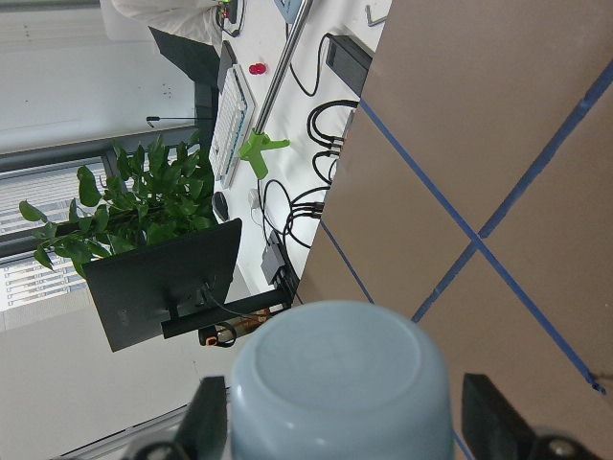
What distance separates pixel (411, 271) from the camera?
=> 56.2 cm
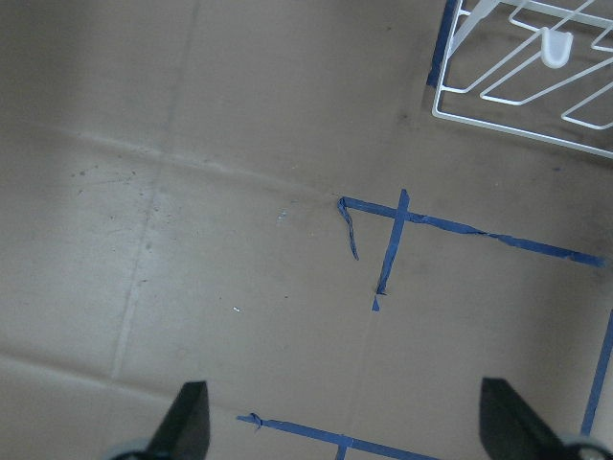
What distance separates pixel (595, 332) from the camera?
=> 45.6 cm
